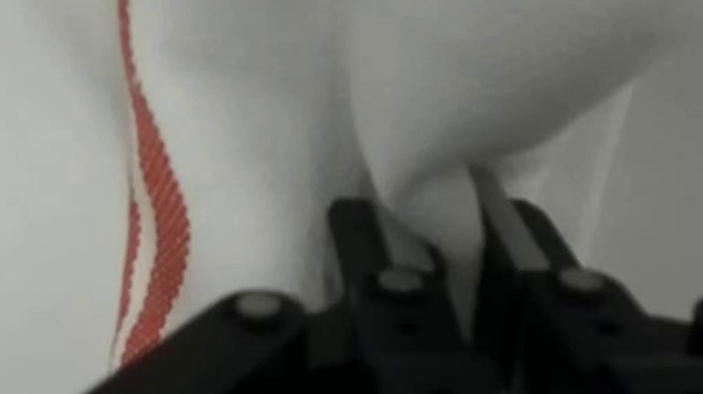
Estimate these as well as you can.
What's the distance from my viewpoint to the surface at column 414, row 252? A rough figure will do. Estimated at 6 in.
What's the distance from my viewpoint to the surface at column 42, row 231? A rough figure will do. Estimated at 9 in.
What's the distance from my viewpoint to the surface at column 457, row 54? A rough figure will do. Estimated at 6 in.
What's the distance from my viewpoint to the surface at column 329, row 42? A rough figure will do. Estimated at 6 in.
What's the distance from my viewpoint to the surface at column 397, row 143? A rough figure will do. Estimated at 6 in.
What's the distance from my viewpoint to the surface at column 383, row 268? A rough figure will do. Estimated at 5 in.
